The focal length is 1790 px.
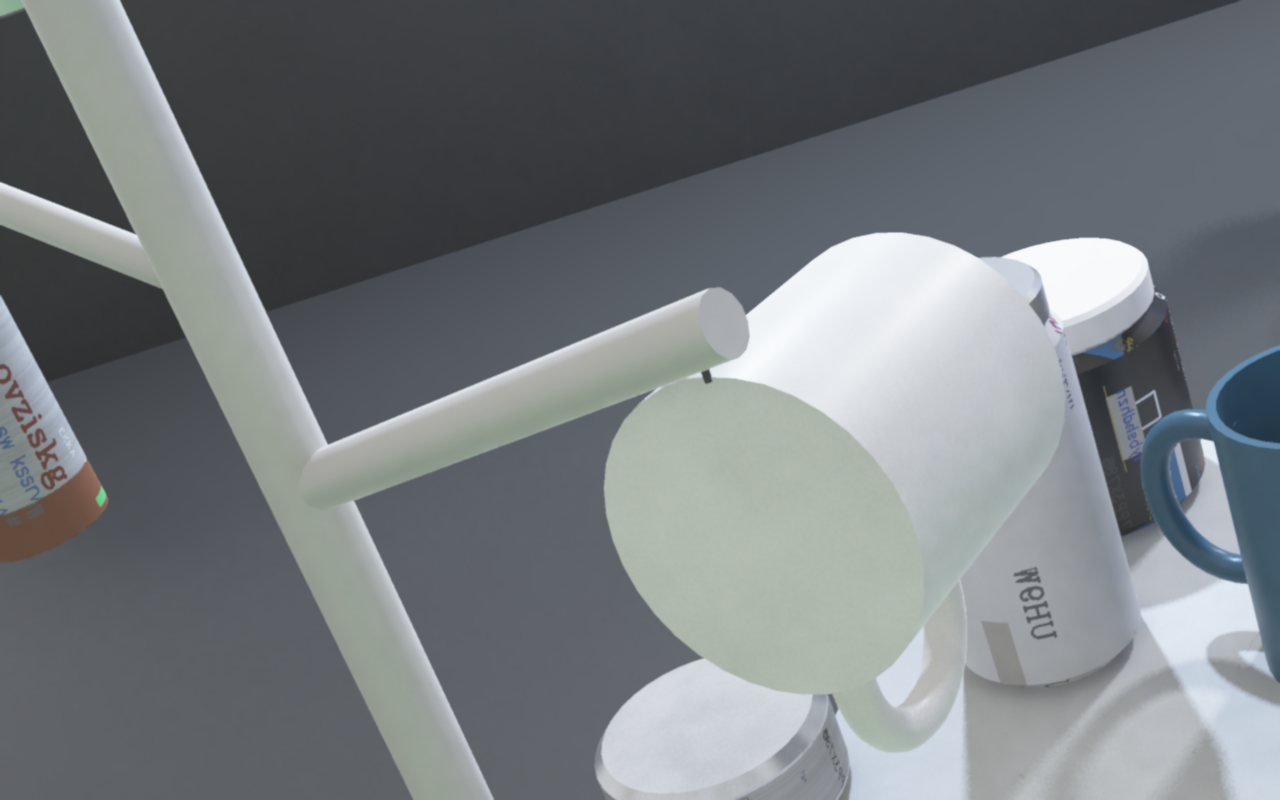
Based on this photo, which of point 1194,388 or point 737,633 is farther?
point 1194,388

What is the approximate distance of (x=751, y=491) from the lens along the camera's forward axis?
1.137ft

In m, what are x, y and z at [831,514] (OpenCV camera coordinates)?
(0.036, 0.022, 0.338)

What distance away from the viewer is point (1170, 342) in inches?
26.94

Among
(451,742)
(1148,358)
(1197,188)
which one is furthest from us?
(1197,188)

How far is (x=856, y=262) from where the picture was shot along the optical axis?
1.250 ft

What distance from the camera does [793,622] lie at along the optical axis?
0.355m

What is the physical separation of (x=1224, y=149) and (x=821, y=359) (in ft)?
2.436

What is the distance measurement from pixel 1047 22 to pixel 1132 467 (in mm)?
641

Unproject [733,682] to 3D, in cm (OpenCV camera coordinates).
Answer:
(3.3, 10.0, 63.6)

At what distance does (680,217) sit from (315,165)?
0.283 m

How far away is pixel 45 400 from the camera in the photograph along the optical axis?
45.3 cm

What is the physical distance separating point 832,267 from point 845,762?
28.3 centimetres

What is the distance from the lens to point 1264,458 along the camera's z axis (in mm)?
538

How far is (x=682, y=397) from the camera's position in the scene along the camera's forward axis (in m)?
0.345

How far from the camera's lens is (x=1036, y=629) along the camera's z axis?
61.4cm

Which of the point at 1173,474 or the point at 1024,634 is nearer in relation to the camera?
the point at 1024,634
